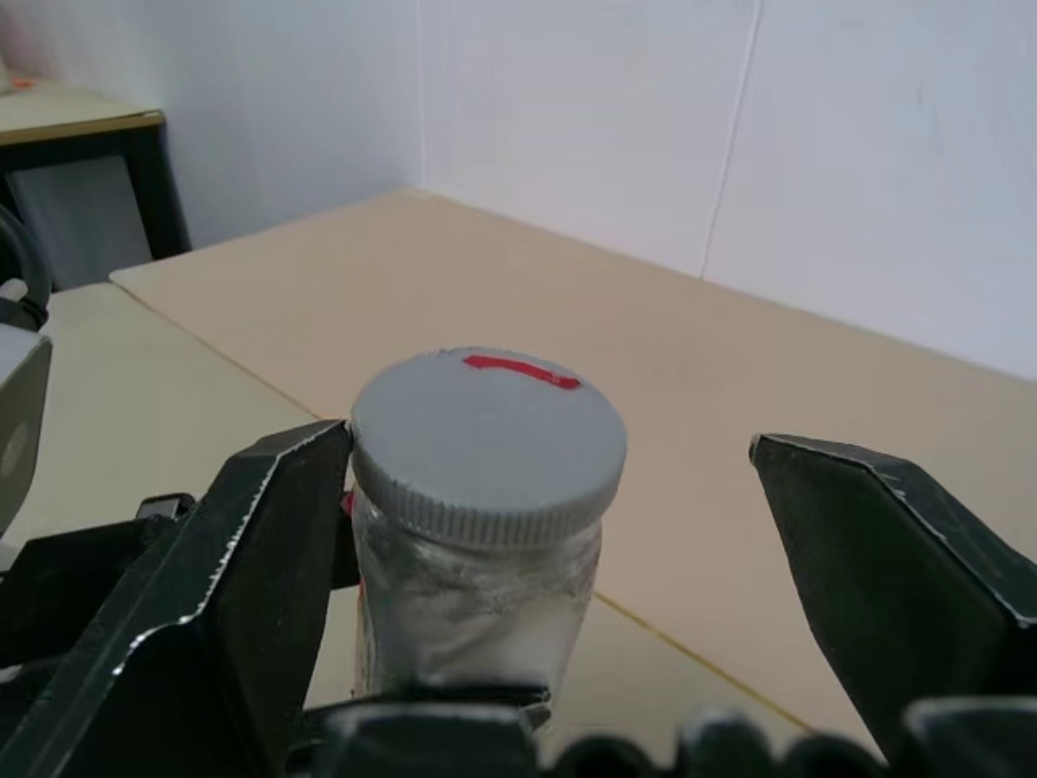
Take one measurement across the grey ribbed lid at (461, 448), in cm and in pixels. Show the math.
True size ≈ 3.9 cm
Opposite edges: (355, 448), (624, 448)
Size in pixels = 624 − 355 = 269 px
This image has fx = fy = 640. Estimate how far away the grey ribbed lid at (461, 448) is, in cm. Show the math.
Depth = focal length × true size / size in pixels = 640 × 3.9 / 269 = 9.3 cm
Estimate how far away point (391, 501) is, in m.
0.09
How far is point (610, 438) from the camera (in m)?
0.10
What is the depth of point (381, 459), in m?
0.09
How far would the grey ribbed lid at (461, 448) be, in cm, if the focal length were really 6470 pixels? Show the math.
Depth = focal length × true size / size in pixels = 6470 × 3.9 / 269 = 93.8 cm
